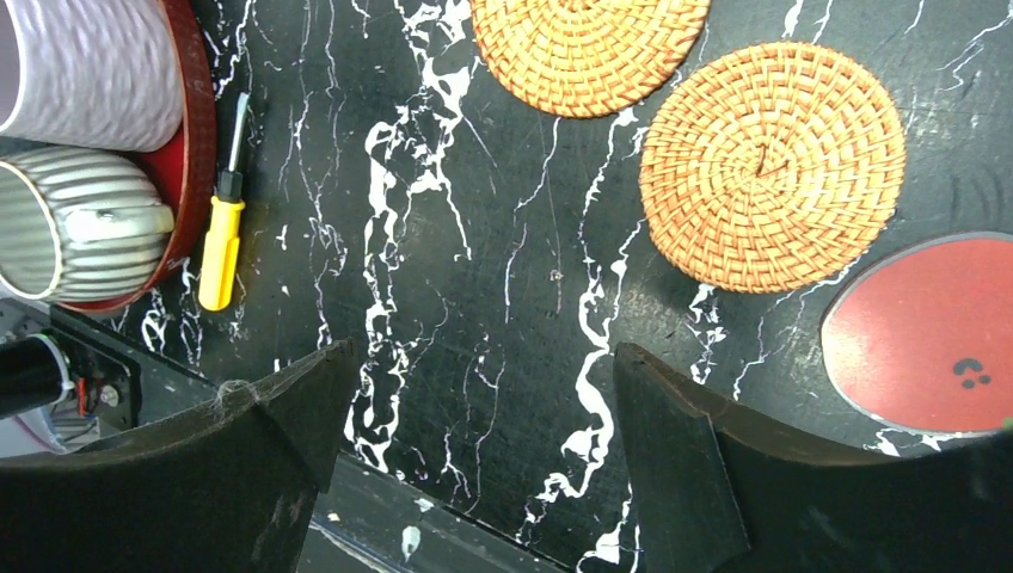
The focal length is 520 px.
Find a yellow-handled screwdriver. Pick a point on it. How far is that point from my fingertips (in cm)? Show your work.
Where the fingertips would meet: pixel (480, 353), depth: about 14.9 cm
Yellow-handled screwdriver: pixel (226, 202), depth: about 32.3 cm
Ahead = object depth - fingertip depth = 32.3 - 14.9 = 17.4 cm
Right of the fingertips: about -16.9 cm
Down from the fingertips: about -7.4 cm
Total distance = sqrt(ahead^2 + right^2 + down^2) = sqrt(17.4^2 + (-16.9)^2 + (-7.4)^2) = 25.4 cm
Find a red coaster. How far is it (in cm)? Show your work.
Pixel: (919, 319)
Edge pixels: (917, 246), (917, 431)
Apparent span = 431 - 246 = 185 px
Physical span: about 7.6 cm
Depth = focal length * physical span / apparent span = 520 * 7.6 / 185 = 21.4 cm
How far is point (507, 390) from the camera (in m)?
0.287
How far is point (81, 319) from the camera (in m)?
0.453
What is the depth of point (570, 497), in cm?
28.4
